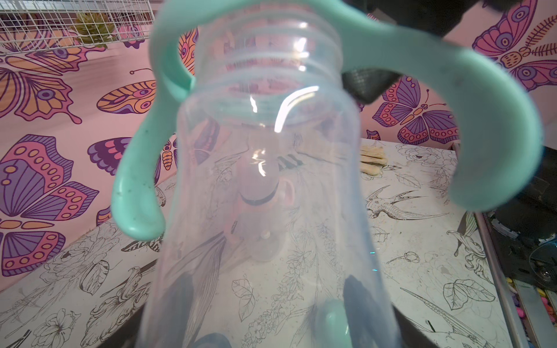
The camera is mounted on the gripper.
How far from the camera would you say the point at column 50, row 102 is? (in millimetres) 381 millimetres
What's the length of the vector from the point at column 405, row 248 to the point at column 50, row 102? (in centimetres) 70.8 centimetres
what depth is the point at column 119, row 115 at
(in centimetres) 48.3 centimetres
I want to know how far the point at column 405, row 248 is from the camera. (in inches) 13.2 inches
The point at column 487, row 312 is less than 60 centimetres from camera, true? yes
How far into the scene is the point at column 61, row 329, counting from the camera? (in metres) 0.287 metres
